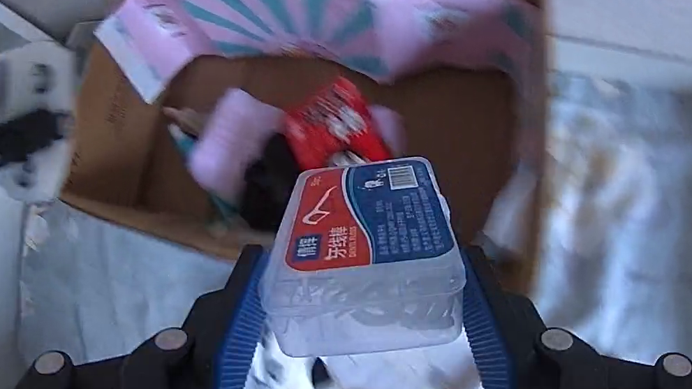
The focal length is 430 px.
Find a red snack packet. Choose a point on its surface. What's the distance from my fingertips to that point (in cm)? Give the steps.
Where the fingertips would meet: pixel (361, 257), depth ≈ 12.9 cm
Red snack packet: pixel (335, 123), depth ≈ 24.5 cm
Forward = object depth - fingertip depth = 24.5 - 12.9 = 11.6 cm
Right of the fingertips ≈ -1.4 cm
Down from the fingertips ≈ -4.5 cm
Total distance = √(forward² + right² + down²) = √(11.6² + (-1.4)² + (-4.5)²) = 12.5 cm
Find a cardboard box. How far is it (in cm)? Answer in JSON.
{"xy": [130, 177], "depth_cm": 32.1}
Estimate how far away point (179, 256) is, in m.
0.317
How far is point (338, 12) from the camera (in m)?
0.263
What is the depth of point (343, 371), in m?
0.262
